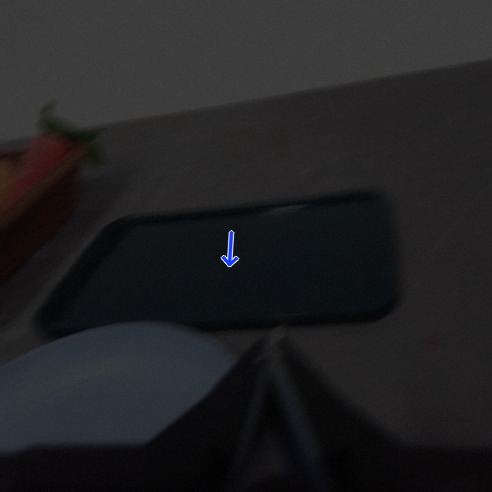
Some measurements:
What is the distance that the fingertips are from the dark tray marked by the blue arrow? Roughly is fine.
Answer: Estimated at 26 cm.
